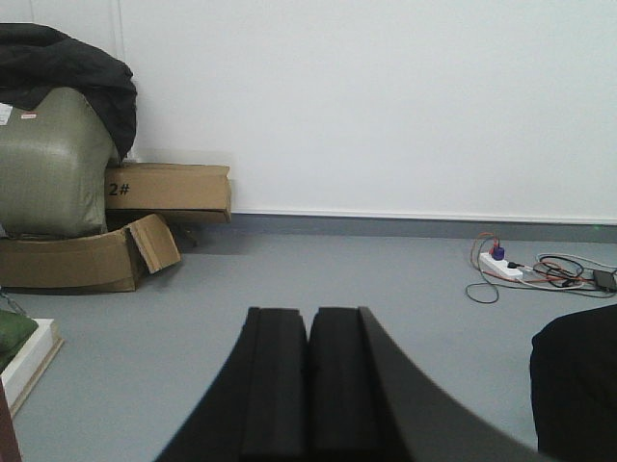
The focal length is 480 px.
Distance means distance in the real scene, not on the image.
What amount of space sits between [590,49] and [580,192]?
67.7 centimetres

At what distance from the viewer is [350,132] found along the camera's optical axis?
221.6 cm

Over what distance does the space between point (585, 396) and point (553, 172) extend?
1747mm

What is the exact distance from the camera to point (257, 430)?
7.6 cm

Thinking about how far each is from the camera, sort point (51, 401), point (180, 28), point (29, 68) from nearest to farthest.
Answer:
point (51, 401) → point (29, 68) → point (180, 28)

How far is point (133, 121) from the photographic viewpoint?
2002 mm

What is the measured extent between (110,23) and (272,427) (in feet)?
7.43

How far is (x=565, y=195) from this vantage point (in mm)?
2375

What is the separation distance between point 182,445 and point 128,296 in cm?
189.1

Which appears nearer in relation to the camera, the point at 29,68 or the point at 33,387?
the point at 33,387

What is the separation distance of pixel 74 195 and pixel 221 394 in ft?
5.90

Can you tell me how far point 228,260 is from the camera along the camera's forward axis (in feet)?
6.98

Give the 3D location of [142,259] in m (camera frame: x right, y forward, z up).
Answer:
(-0.668, 1.926, -0.174)

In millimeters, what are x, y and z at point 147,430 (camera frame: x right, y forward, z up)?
(-416, 1247, -558)

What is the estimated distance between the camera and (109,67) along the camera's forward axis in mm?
1864

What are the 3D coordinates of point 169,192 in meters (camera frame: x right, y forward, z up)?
(-0.578, 1.986, 0.100)

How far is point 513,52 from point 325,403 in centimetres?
231.8

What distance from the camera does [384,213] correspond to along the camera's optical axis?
238.4cm

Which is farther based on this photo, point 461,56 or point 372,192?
point 372,192

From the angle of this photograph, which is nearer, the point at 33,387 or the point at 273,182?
the point at 33,387

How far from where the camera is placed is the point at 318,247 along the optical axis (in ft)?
7.47

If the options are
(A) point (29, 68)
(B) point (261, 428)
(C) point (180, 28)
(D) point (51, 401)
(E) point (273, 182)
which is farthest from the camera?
(E) point (273, 182)

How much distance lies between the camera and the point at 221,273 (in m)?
2.02
